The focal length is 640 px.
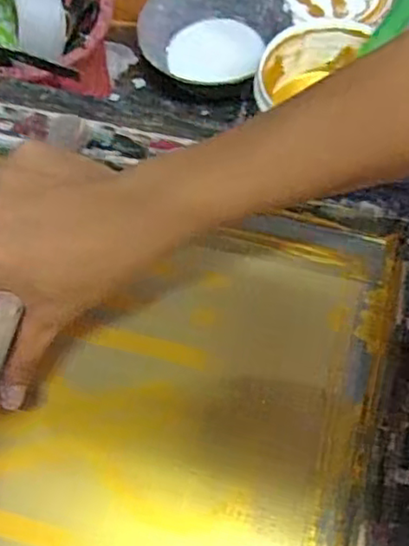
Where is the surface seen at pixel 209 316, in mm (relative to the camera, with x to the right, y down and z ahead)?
(3, 31, 439)

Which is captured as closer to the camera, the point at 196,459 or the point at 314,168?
the point at 314,168

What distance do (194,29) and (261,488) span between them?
537 mm

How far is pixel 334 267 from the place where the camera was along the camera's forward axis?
0.453 m

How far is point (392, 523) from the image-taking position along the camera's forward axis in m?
0.348

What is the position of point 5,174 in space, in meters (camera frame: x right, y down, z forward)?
(-0.102, -0.050, 0.328)

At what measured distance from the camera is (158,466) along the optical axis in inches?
15.70

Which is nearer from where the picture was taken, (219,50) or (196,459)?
(196,459)

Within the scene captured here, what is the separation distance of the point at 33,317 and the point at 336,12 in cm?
55.2

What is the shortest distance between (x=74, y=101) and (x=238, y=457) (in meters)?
0.312

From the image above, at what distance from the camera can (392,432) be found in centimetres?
37.0

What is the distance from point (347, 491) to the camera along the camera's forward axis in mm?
383

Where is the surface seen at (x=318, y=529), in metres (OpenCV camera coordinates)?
(0.068, 0.153, 0.374)

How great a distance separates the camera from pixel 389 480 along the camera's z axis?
1.175 ft

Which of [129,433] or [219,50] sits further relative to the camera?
[219,50]

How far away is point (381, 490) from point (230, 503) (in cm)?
9.1

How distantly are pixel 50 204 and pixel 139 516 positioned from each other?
19.9cm

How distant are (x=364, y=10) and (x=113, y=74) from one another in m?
0.286

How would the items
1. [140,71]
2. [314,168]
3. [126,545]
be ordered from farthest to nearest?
[140,71] → [126,545] → [314,168]

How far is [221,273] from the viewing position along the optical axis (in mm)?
449

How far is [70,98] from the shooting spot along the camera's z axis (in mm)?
525

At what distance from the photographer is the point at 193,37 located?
0.739 metres

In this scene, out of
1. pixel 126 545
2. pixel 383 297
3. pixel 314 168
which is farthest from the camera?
pixel 383 297
